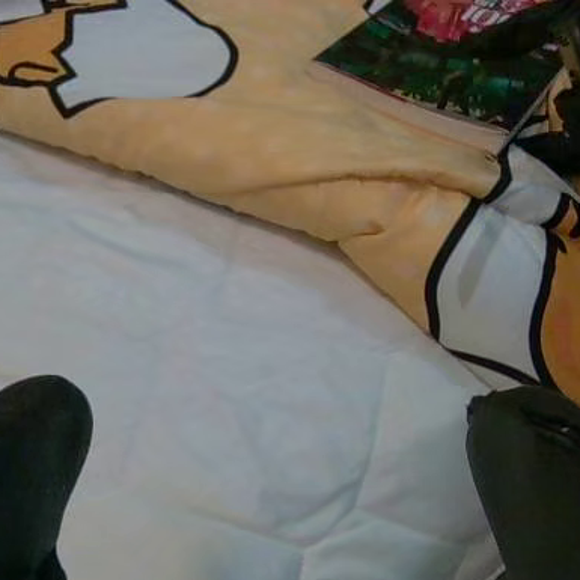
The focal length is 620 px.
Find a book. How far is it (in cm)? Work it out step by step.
Position in the image: (406, 61)
Edge pixels: (317, 76), (556, 76)
Span in the image = 556 - 317 = 239 px
Physical span ≈ 15.1 cm
Depth = focal length · physical span / span in the image = 620 · 15.1 / 239 = 39.2 cm
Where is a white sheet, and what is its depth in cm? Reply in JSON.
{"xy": [274, 520], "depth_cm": 28.3}
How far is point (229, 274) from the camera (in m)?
0.34
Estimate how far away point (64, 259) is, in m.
0.35
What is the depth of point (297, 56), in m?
0.40
